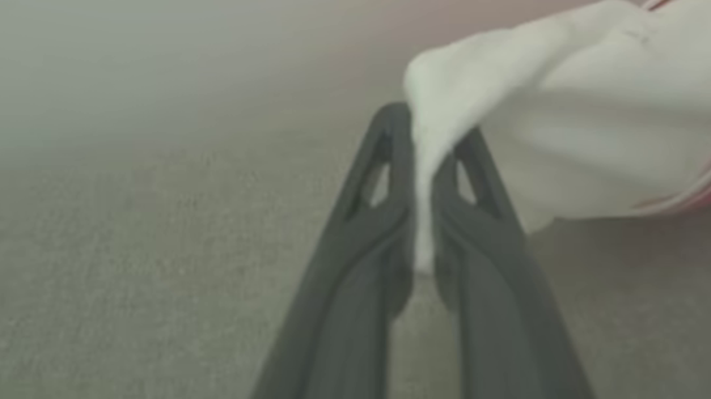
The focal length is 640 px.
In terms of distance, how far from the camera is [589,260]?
0.747ft

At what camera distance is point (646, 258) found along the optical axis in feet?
0.73

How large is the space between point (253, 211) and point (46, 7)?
0.848 feet

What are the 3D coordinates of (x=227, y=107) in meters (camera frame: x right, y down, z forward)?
(-0.097, -0.070, 0.502)

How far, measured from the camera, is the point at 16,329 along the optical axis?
25.5 centimetres

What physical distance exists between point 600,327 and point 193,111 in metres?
0.37

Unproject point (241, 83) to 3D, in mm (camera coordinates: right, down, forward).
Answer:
(-84, -87, 487)

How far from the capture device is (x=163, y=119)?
0.51m

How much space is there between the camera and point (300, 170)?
0.972 ft

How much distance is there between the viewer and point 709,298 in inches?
8.19

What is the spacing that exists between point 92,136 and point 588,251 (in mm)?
404

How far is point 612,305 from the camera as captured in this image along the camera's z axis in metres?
0.21

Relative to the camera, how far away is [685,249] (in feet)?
0.73

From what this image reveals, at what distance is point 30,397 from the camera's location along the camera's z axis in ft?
0.76

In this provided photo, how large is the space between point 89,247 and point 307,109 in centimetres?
24.8

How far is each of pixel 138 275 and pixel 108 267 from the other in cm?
1.5

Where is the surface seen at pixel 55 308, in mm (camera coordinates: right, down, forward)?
(-108, 38, 260)
